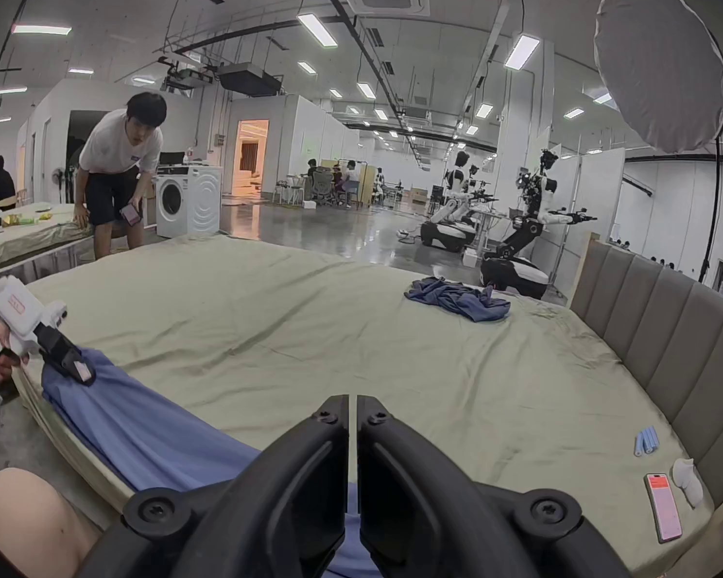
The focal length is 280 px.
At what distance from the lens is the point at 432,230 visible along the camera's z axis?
4165mm

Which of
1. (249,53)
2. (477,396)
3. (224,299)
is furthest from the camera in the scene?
(249,53)

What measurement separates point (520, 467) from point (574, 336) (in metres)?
0.712

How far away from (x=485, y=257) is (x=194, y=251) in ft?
8.875

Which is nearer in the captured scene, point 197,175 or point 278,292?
point 278,292

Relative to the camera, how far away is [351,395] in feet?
1.478

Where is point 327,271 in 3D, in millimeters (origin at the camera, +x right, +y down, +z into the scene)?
(-129, -66, 1045)

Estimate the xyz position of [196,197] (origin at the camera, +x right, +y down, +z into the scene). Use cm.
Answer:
(-180.4, -100.1, 256.2)

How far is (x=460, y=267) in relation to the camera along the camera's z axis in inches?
134.00

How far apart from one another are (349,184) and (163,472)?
25.019 feet

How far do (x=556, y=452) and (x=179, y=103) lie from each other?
924.0 cm

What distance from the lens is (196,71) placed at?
487.8 cm

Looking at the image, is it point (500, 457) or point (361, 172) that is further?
point (361, 172)

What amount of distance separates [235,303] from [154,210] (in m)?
3.387

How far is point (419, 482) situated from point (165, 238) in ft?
11.611

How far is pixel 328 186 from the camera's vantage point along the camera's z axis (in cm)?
699.5

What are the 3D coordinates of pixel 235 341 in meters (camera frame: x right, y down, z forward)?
(-0.260, 0.110, 0.528)

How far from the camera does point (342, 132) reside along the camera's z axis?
732.7 centimetres

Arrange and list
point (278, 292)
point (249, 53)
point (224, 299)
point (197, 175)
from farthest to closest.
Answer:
point (249, 53) → point (197, 175) → point (278, 292) → point (224, 299)

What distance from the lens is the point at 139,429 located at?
0.278 metres

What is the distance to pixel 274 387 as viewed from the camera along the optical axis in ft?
1.428

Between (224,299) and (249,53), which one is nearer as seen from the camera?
(224,299)

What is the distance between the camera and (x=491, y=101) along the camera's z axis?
586.5 cm
